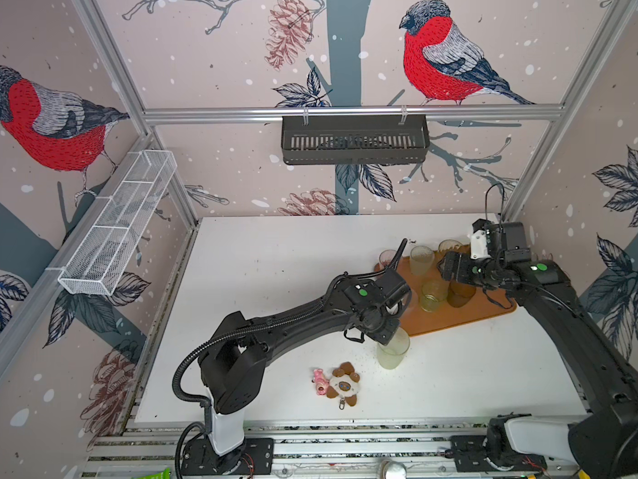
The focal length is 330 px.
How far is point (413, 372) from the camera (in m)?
0.875
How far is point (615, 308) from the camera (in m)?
0.783
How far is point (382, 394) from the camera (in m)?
0.834
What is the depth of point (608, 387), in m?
0.414
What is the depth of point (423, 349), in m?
0.907
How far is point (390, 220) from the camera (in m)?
1.241
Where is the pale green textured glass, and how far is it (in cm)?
(421, 257), 105.8 cm
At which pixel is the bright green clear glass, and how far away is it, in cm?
(433, 294), 99.3 cm
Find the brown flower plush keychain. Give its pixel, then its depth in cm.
(344, 381), 82.6 cm
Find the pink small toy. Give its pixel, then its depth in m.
(321, 383), 0.814 m
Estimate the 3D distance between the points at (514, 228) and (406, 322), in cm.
45.1
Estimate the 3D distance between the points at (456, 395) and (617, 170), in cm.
65.4
